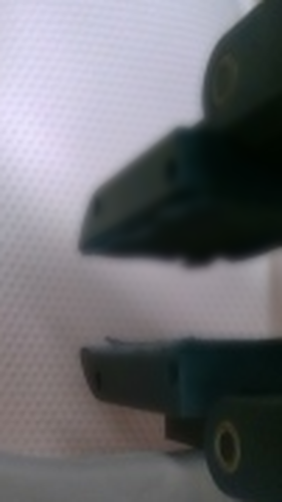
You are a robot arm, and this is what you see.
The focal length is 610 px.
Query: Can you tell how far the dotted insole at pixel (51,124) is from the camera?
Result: 16.8 cm
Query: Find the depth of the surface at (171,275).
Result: 16.1 cm
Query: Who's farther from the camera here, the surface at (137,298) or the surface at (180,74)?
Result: The surface at (180,74)
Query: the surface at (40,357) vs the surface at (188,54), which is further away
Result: The surface at (188,54)
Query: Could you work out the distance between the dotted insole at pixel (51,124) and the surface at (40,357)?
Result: 6.3 cm
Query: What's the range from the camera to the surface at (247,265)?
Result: 16.7 cm
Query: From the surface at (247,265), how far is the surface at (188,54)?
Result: 6.3 cm
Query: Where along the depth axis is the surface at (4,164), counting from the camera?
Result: 15.8 cm
